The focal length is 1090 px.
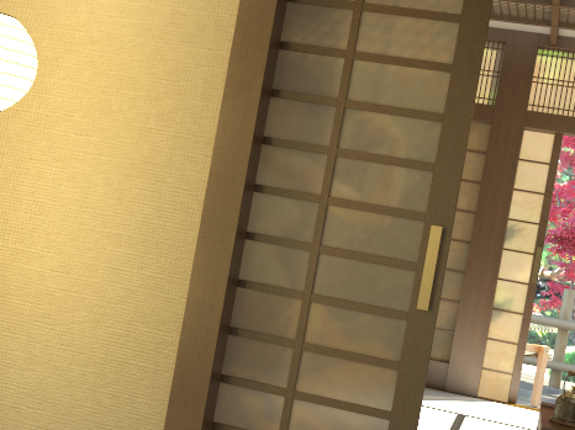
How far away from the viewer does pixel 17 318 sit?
414cm

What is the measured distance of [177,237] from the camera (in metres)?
4.00

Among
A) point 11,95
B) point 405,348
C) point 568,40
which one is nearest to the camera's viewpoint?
point 11,95

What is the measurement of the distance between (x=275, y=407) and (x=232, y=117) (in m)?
1.07

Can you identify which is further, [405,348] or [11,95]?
[405,348]

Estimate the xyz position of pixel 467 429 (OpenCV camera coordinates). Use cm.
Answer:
(119, 143, 737)

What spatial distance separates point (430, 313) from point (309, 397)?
54cm

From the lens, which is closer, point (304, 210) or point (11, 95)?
point (11, 95)

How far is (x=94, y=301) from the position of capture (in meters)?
4.07

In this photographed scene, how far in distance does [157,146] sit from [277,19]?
25.2 inches

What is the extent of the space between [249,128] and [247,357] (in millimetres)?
855

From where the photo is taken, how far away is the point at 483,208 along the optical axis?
8.95 metres

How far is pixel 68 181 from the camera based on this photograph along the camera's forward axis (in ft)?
13.5

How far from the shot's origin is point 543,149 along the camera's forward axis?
9.06 meters

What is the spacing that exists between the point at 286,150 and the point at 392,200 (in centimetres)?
43

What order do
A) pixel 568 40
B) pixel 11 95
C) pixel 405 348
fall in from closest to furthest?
pixel 11 95, pixel 405 348, pixel 568 40

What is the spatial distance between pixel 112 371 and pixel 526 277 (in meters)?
5.65

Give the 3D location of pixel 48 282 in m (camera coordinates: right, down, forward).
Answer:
(-0.90, 0.26, 4.11)

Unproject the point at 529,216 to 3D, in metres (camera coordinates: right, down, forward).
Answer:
(1.99, 0.01, 9.07)

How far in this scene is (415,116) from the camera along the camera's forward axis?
3.95 metres

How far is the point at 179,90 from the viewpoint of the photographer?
402cm

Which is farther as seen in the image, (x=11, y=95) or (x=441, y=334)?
(x=441, y=334)

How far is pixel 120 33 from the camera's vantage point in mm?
4080
